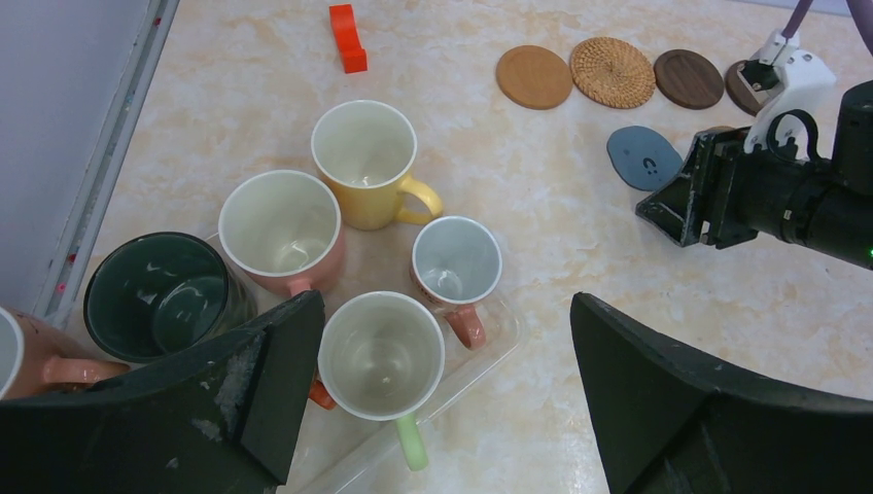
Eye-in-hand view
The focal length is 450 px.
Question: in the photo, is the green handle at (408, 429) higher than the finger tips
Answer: No.

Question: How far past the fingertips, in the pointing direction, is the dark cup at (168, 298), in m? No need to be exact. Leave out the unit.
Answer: 0.12

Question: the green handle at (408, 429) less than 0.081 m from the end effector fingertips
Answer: No.

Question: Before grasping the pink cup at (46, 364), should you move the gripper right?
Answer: No.

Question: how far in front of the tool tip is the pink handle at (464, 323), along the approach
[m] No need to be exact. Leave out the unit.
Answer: 0.09

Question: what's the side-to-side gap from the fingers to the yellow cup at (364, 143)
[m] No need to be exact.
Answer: left: 0.07

